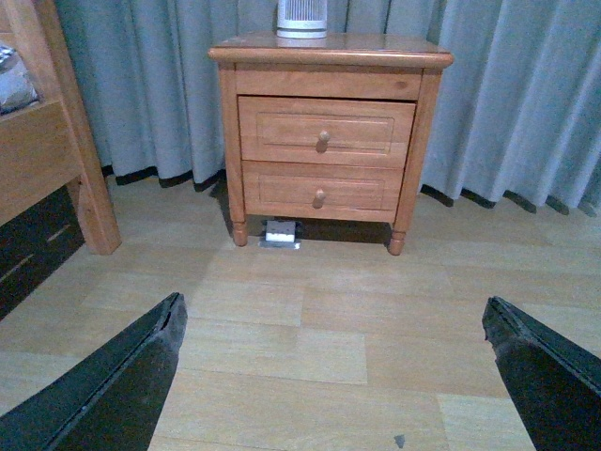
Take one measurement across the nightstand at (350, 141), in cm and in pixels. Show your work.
Actual span ≈ 42.9 cm
Opposite edges: (224, 135), (425, 146)
Span in pixels = √((425 − 224)² + (146 − 135)²) = 201 px
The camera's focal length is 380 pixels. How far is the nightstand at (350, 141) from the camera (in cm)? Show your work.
Distance = focal length × actual span ÷ span in pixels = 380 × 42.9 ÷ 201 = 81.1 cm
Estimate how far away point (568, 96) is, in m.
0.945
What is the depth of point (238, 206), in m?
0.922
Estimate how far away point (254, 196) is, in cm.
91.6
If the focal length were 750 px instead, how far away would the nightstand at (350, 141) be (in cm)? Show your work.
Distance = focal length × actual span ÷ span in pixels = 750 × 42.9 ÷ 201 = 160.1 cm
